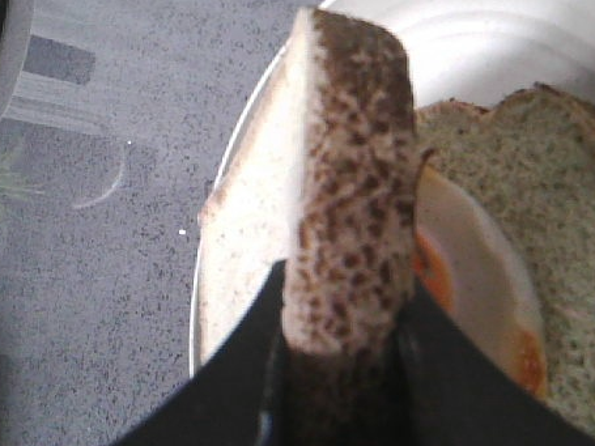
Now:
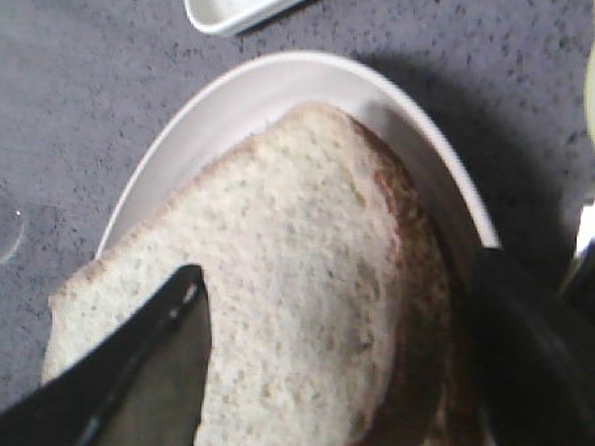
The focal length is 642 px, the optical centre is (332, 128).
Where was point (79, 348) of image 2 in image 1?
[215, 265]
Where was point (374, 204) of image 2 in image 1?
moved
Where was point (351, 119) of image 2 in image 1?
moved
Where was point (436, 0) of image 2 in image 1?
out of view
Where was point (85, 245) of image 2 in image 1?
[199, 171]
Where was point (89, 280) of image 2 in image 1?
[219, 198]
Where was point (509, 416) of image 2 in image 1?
on the gripper
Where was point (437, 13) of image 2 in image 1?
out of view
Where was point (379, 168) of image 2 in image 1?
moved
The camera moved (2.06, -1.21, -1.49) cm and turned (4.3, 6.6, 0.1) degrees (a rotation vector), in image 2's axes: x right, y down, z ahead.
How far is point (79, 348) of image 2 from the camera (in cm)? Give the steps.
In image 1: (215, 265)
Lens distortion: small
Corrected for the turn = (215, 265) rotated by (-4.3, -6.6, -0.1) degrees = (134, 321)
Shift in x = 134 - 79 = 55 px
Pixels from centre = 134 - 332 = -198 px
Depth = (focal length * move right - pixels from centre * move ahead) / shift = (642 * 2.06 - (-198) * (-1.49)) / 55 = (1322.52 - 295.02) / 55 = 1027.5 / 55 = 18.7 cm
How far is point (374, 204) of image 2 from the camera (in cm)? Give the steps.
In image 1: it moved, so can't triangulate
Depth by eye ~ 14.7 cm
